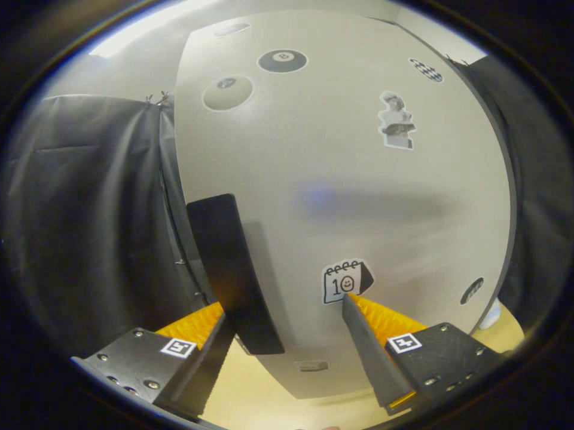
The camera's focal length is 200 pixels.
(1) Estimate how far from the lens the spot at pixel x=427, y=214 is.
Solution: 5.3 inches
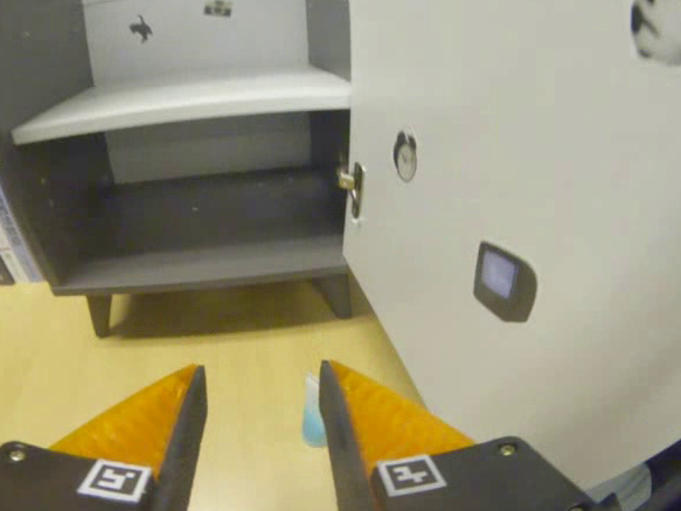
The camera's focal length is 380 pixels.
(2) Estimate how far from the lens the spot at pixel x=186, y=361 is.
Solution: 16.2 inches
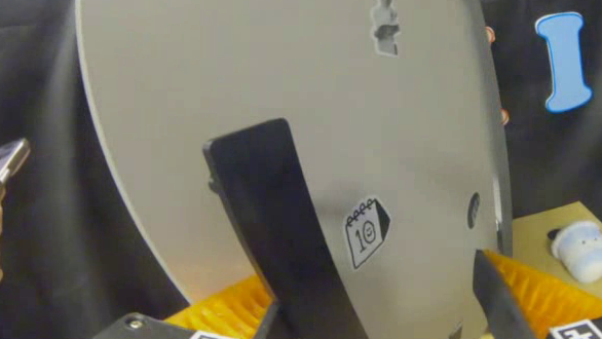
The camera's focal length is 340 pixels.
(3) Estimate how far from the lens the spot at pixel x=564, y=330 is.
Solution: 2.5 inches
